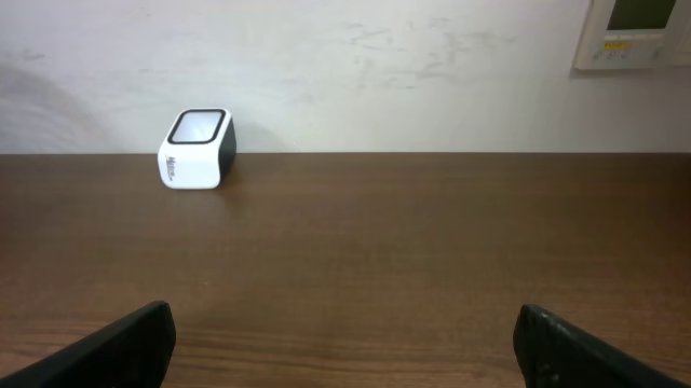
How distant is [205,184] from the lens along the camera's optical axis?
20.42 inches

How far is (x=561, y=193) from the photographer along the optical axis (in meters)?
0.501

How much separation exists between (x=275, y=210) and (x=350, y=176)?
0.471 feet

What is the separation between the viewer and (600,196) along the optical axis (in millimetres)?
490

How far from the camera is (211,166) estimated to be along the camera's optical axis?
50.6 centimetres

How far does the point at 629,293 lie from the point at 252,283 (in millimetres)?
364

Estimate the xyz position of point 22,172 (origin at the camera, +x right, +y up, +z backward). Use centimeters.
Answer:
(-54.2, 3.3, -58.7)

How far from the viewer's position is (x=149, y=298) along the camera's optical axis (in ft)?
1.098

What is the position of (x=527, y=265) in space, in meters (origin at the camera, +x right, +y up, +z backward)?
(0.195, -0.077, -0.366)

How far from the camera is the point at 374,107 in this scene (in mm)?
602

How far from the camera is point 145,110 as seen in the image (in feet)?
2.025

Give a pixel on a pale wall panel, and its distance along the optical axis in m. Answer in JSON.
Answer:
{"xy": [637, 31], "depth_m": 0.532}

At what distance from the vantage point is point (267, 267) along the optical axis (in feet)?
1.210

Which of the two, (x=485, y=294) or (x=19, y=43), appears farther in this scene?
(x=19, y=43)

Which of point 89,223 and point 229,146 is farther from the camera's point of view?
point 229,146

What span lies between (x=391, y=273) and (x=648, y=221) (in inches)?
13.62

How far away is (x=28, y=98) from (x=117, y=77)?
0.582 ft

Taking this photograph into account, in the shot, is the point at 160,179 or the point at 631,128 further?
the point at 631,128
